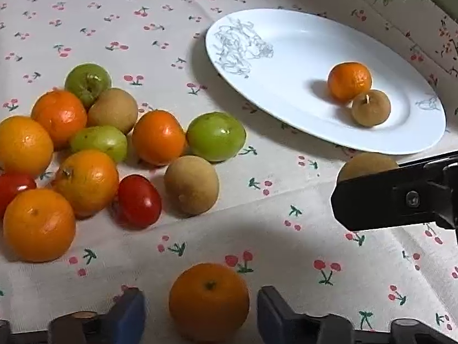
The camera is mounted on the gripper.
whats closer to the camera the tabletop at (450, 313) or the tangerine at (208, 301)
the tangerine
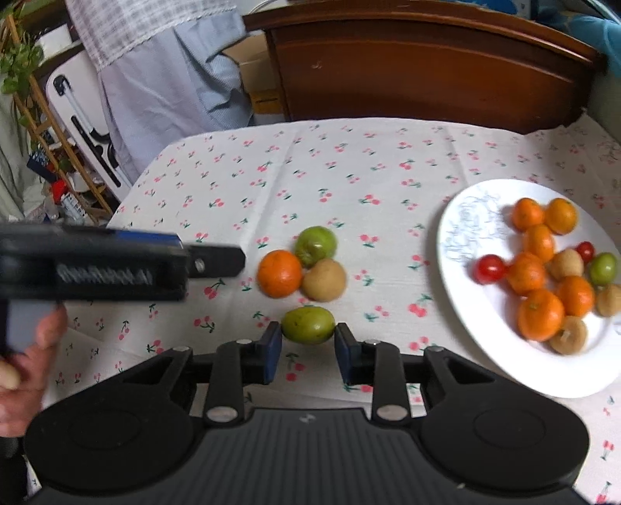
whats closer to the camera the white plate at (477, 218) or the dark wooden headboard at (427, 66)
the white plate
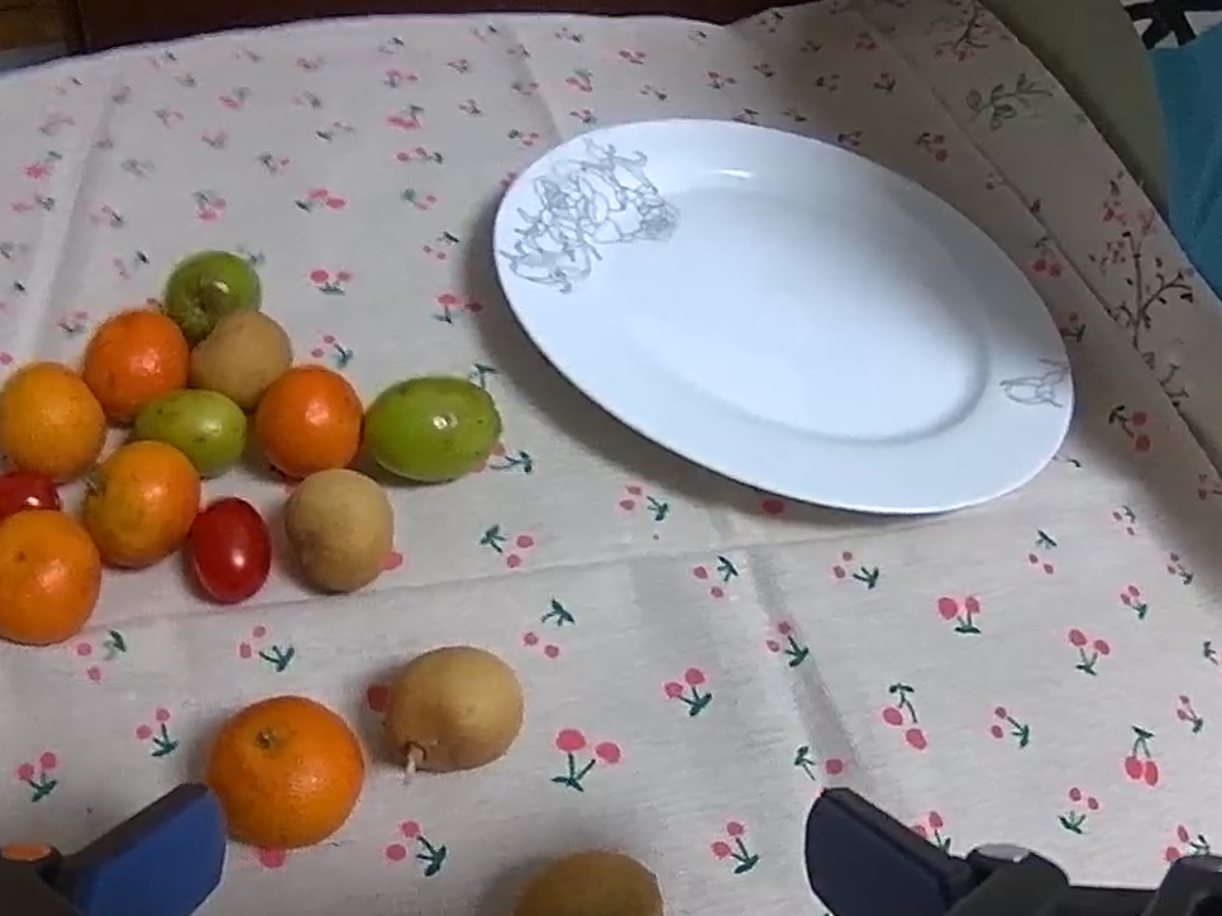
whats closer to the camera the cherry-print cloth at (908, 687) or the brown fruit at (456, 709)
the brown fruit
